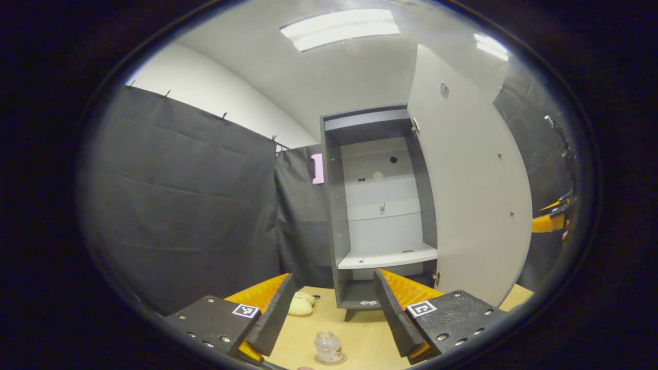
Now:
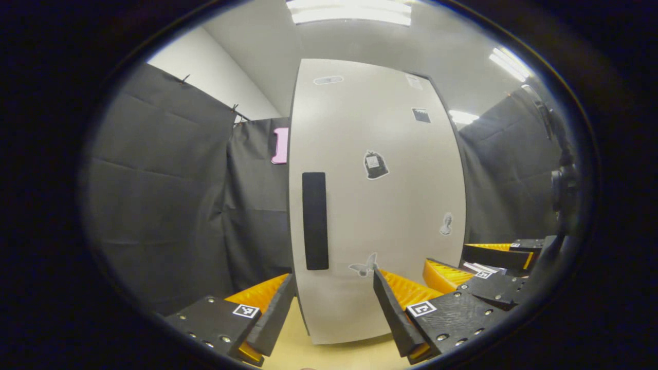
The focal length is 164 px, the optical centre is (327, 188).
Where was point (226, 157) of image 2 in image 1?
[274, 181]
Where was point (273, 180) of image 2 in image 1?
[315, 197]
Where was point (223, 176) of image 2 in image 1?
[273, 196]
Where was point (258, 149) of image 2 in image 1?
[300, 173]
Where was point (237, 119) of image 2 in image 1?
[278, 148]
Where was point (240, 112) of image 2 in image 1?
[279, 142]
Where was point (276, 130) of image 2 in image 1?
[313, 156]
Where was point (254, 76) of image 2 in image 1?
[281, 106]
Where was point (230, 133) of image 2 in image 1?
[274, 161]
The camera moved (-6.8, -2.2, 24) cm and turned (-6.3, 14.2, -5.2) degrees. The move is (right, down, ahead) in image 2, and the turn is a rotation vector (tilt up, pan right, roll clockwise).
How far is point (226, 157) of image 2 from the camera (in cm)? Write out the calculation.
In image 1: (274, 181)
Lens distortion: too large to triangulate
Depth by eye ~ 100.1 cm
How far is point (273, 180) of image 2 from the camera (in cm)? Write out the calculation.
In image 1: (315, 197)
Lens distortion: small
With the camera's turn undone = (315, 197) rotated by (6.3, -14.2, 5.2) degrees = (273, 176)
Shift in y = 176 - 180 = -4 px, too small to triangulate
Depth by eye ~ 100.8 cm
